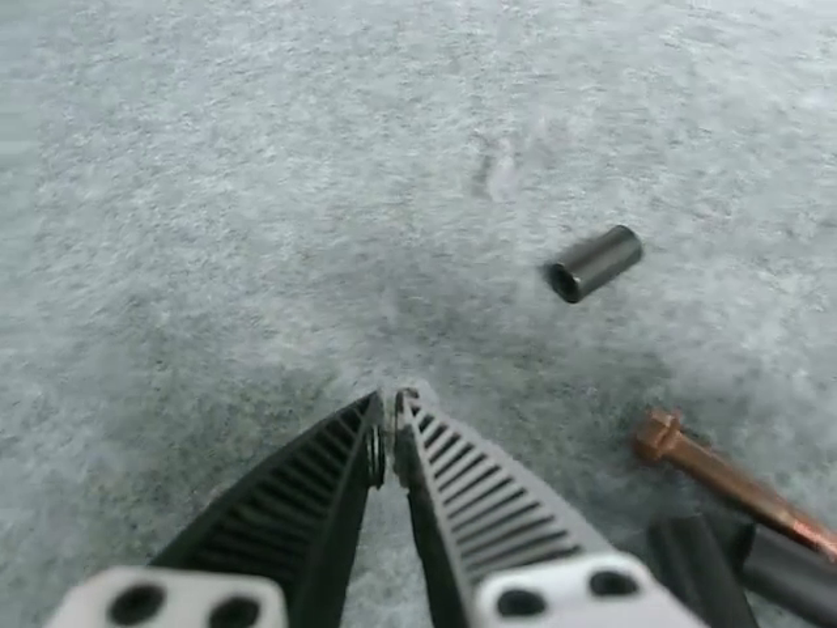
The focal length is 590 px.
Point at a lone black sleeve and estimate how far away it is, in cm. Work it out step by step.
Pixel: (595, 261)
Edge pixels: (552, 289), (635, 233)
Size in pixels = √((635 - 552)² + (289 - 233)²) = 100 px
Real size ≈ 3.8 cm
Distance = focal length · real size / size in pixels = 590 · 3.8 / 100 = 22.4 cm
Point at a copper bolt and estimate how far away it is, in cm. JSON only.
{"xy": [726, 478], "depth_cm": 17.9}
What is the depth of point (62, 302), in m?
0.255
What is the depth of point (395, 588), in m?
0.175
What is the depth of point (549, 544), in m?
0.084
